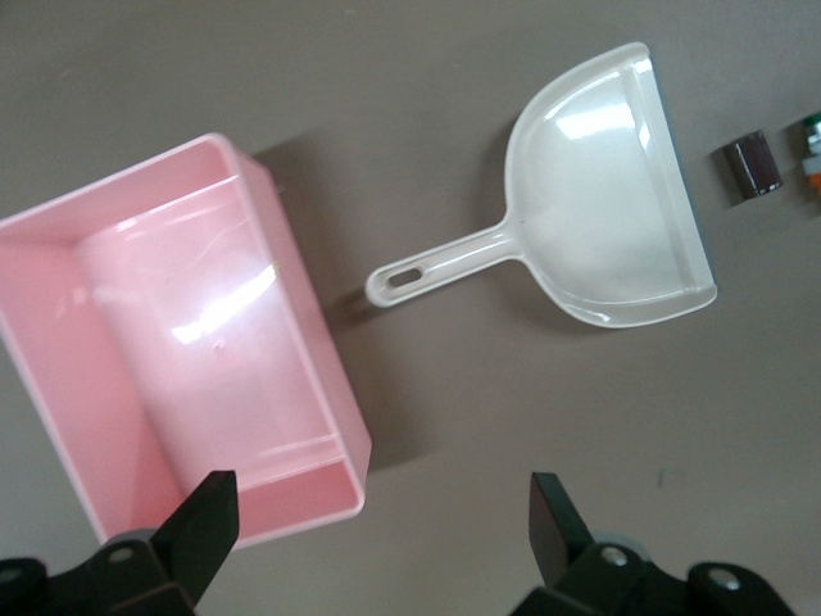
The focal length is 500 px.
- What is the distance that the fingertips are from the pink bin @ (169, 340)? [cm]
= 41.6
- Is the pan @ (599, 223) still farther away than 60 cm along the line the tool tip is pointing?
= No.
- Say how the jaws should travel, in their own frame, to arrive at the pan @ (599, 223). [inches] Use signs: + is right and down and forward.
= [+7.1, -4.7, +11.9]
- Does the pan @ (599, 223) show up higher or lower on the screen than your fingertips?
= Higher.
